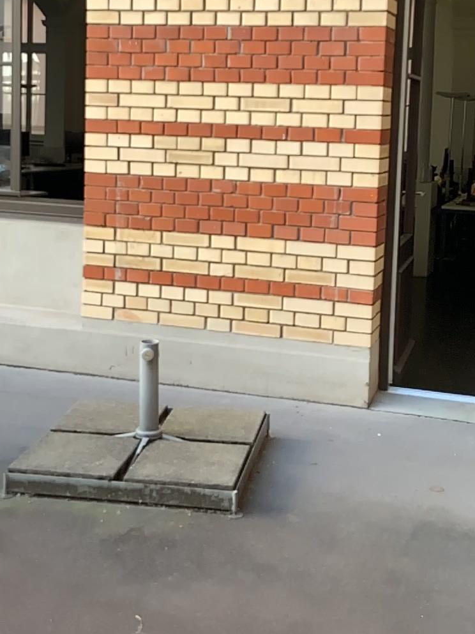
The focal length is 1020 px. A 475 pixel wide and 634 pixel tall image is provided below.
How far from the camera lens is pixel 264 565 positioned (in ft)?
10.8

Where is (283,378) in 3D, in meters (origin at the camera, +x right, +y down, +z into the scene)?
(0.23, 0.29, 4.98)

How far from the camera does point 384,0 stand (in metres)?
4.62

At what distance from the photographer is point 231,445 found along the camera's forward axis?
4.12 m

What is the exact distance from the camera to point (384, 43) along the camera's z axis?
15.3ft

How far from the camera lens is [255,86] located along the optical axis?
4.87 m

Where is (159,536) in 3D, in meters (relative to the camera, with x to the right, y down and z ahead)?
(-0.26, 0.72, 3.47)

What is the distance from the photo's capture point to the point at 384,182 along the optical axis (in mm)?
4804

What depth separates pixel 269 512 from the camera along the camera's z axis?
3690 millimetres

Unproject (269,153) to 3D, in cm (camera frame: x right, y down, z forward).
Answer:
(16, -80, 491)

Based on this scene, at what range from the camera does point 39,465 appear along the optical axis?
3911 millimetres

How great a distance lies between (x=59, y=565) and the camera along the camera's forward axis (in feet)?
10.6
